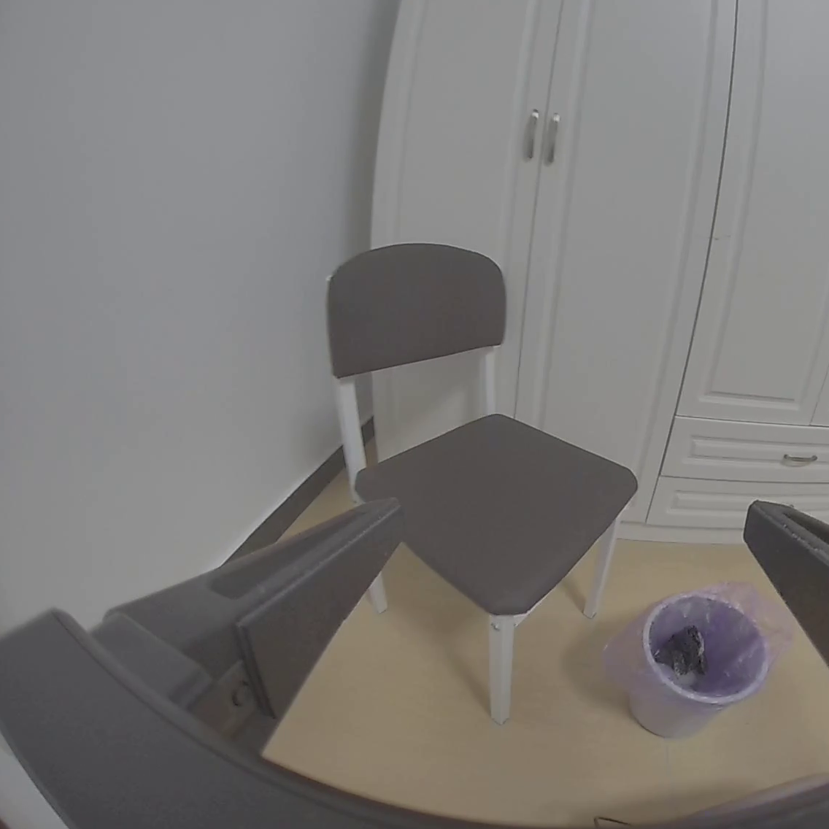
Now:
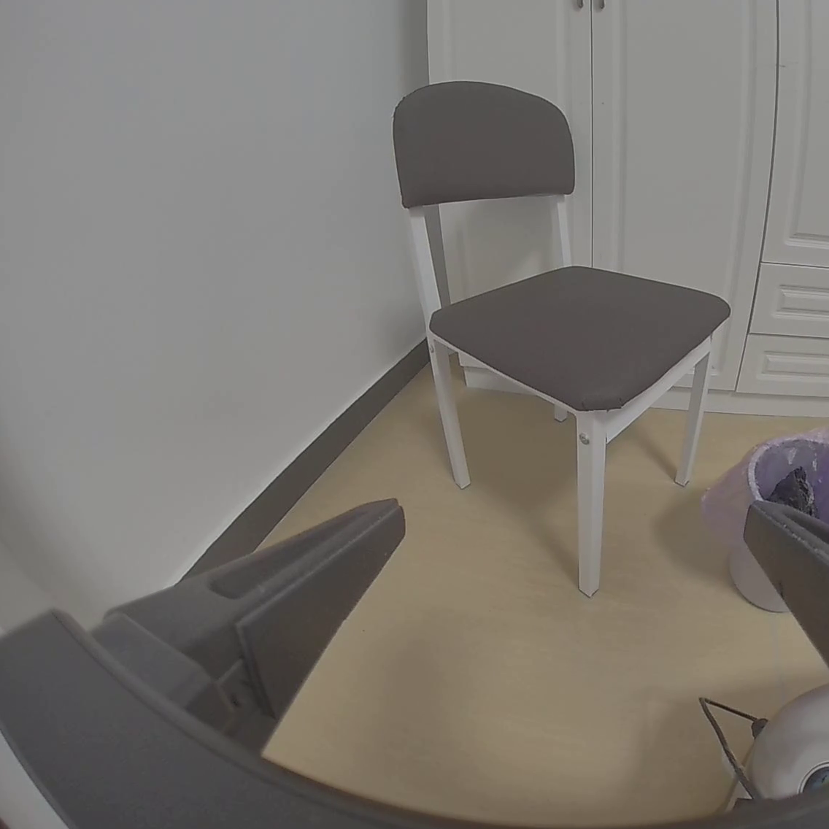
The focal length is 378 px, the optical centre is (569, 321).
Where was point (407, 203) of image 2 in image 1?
[337, 372]
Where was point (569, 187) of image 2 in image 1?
[498, 340]
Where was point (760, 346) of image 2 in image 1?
[670, 486]
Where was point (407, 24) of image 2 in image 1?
[363, 122]
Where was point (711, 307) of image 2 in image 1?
[621, 485]
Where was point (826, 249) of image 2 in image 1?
[737, 405]
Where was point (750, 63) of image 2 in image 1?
[685, 234]
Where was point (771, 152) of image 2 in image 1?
[694, 318]
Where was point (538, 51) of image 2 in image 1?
[484, 197]
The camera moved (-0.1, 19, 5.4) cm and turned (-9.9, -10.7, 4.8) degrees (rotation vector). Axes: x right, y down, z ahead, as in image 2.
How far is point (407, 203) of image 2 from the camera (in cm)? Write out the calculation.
Match in image 1: (337, 372)
Lens distortion: too large to triangulate
Depth ~ 53.9 cm
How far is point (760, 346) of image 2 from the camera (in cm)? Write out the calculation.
Match in image 1: (670, 486)
Lens distortion: too large to triangulate
Depth ~ 91.1 cm
